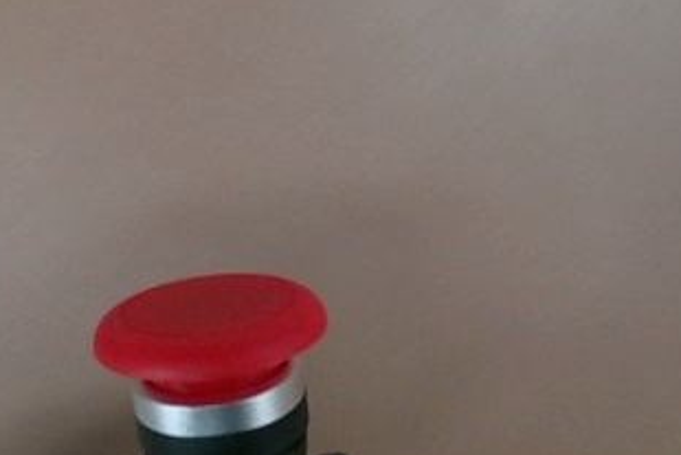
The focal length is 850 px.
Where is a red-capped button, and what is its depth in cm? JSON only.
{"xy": [207, 339], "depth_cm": 13.2}
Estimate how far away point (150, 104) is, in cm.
39.3
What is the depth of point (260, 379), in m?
0.136
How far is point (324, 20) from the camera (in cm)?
37.8
